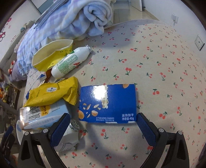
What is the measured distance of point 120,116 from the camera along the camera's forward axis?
105 millimetres

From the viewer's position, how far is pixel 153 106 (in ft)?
0.386

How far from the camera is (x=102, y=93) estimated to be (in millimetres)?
123

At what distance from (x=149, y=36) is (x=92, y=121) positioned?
261mm

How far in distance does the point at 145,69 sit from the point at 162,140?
13.3 cm

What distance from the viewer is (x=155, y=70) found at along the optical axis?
13.5 cm

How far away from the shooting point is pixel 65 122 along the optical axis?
0.090 m

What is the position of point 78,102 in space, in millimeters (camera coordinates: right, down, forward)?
(-53, 23, 158)

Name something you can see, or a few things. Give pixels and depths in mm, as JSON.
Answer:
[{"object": "bottle", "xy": [70, 62], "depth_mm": 165}, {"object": "yellow wrapper", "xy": [52, 92], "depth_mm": 121}, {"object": "flat blue biscuit box", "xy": [108, 102], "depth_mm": 116}, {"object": "carton", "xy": [43, 116], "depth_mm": 106}]

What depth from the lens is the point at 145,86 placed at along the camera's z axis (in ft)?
0.433

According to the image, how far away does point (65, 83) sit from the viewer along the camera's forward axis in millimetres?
159

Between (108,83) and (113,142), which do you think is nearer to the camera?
(113,142)

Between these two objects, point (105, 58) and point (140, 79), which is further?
point (105, 58)

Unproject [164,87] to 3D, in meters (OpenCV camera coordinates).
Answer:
(0.117, -0.007, 0.120)

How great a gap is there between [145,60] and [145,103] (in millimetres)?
94

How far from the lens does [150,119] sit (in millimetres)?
112

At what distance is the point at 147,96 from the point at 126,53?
107mm
